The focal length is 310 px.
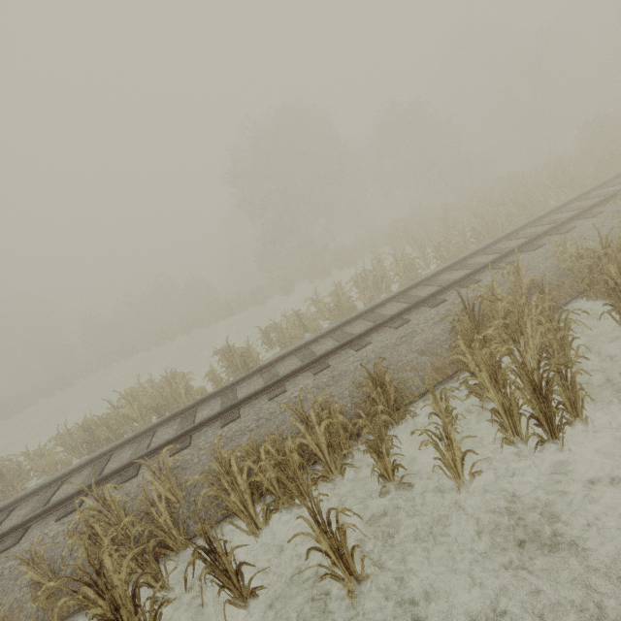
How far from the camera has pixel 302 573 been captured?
438cm

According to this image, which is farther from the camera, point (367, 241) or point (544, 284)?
point (367, 241)

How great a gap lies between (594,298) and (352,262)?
17230 millimetres

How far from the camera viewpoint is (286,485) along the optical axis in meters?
5.18

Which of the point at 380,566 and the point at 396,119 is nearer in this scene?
the point at 380,566

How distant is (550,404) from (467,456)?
5.49 ft

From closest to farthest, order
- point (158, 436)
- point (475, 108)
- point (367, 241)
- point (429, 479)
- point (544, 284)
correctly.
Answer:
point (429, 479) → point (544, 284) → point (158, 436) → point (367, 241) → point (475, 108)

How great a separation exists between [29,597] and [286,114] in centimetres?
3402

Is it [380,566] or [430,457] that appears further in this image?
[430,457]

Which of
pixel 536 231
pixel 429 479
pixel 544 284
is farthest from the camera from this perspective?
pixel 536 231

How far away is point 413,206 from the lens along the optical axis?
3192cm

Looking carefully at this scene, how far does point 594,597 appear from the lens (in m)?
2.96

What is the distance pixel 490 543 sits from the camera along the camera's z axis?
3730 millimetres

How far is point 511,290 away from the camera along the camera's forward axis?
279 inches

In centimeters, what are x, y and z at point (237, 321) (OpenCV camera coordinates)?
(-640, 97, 2712)

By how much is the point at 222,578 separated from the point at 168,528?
1666mm

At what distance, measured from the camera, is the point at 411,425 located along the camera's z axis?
582cm

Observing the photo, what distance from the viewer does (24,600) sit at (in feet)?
16.6

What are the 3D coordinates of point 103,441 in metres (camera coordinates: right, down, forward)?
(-7.13, 4.52, 10.68)

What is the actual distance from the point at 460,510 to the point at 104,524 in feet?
18.2

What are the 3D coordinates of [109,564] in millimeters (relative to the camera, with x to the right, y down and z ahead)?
(-2497, 3147, 3852)
